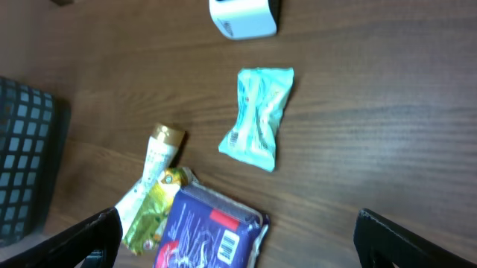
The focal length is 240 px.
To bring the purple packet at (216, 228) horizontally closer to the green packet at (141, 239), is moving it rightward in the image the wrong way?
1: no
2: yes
2
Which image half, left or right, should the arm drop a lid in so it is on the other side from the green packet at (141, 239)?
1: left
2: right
2
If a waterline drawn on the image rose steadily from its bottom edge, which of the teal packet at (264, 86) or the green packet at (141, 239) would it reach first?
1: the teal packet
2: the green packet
2
